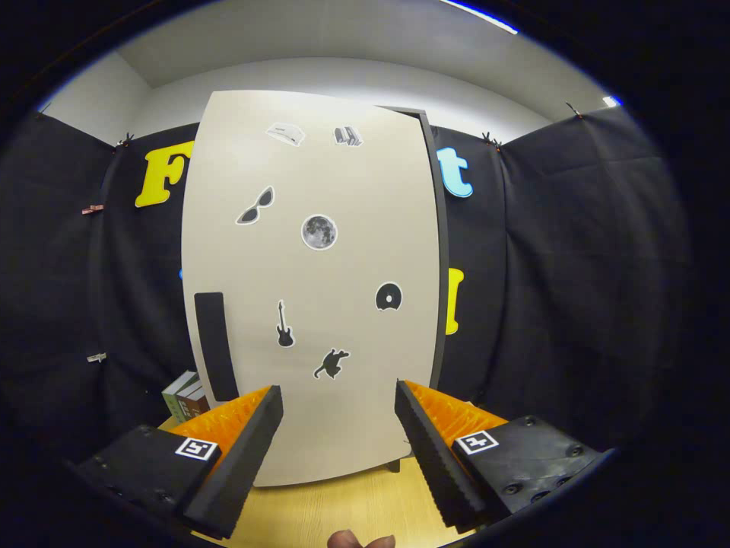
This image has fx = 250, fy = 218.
> For the tall beige cabinet at (x=314, y=289) and the point at (x=491, y=130), whose distance to the camera is larger?
Options: the point at (x=491, y=130) | the tall beige cabinet at (x=314, y=289)
the point at (x=491, y=130)
> Which is the closer of the two, the point at (x=380, y=309) or the point at (x=544, y=245)?
Options: the point at (x=544, y=245) | the point at (x=380, y=309)
the point at (x=380, y=309)
> Am I right that the point at (x=523, y=309) is closer to the camera than the point at (x=416, y=228), or not?
Options: No | Yes
No
> What is the distance between the camera and the point at (x=468, y=239)?
Options: 160.0 cm | 113.0 cm | 79.8 cm | 226.5 cm
113.0 cm
> quick q: the point at (x=510, y=297) under 50 cm from the cam?
Options: No | Yes
No
